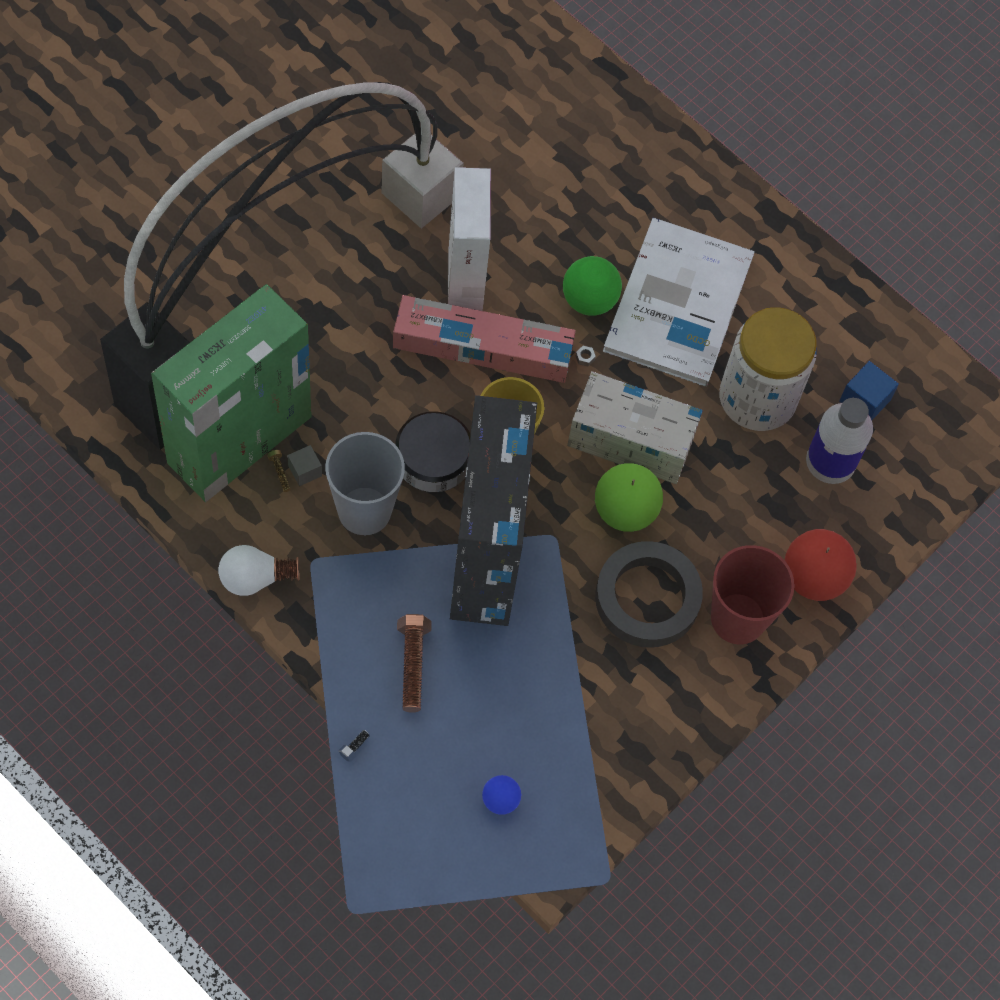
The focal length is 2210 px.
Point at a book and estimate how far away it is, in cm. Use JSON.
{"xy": [679, 302], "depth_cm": 251.3}
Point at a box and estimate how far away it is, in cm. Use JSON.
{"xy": [483, 338], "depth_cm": 245.0}
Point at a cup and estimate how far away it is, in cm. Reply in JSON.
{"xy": [364, 480], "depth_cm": 239.2}
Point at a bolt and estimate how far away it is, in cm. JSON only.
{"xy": [353, 746], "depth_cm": 227.3}
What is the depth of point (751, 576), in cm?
234.4
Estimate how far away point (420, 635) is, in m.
2.320
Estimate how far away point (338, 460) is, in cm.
232.9
